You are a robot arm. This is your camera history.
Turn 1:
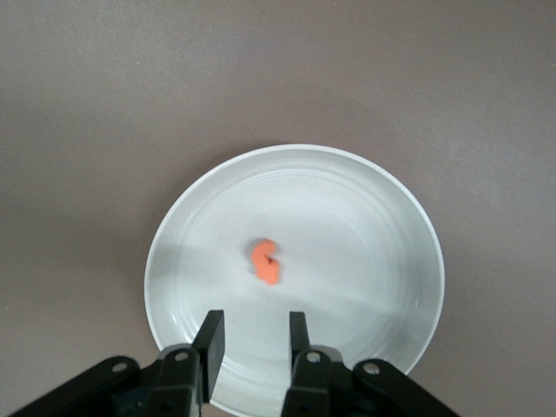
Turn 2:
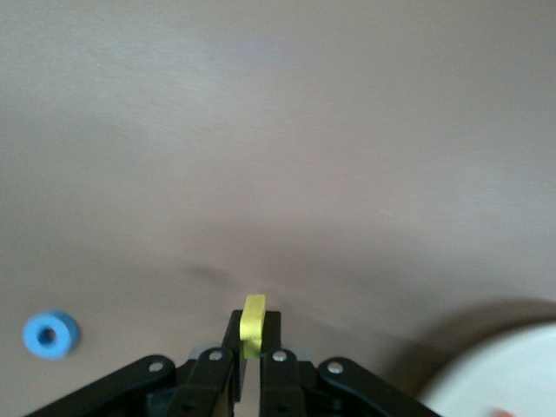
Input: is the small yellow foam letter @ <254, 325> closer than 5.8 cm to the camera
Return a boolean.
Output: False
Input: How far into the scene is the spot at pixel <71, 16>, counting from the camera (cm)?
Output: 17.1
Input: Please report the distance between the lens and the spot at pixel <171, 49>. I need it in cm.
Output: 17.4
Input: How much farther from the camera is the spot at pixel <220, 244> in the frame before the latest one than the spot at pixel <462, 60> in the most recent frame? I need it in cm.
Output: 5.5
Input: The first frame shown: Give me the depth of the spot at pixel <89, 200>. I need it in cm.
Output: 22.8
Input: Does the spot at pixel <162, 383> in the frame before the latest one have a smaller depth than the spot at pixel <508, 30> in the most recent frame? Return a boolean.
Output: True
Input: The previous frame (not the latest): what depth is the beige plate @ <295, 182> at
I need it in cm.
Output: 22.5
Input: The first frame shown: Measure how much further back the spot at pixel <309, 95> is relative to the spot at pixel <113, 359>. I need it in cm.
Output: 11.0
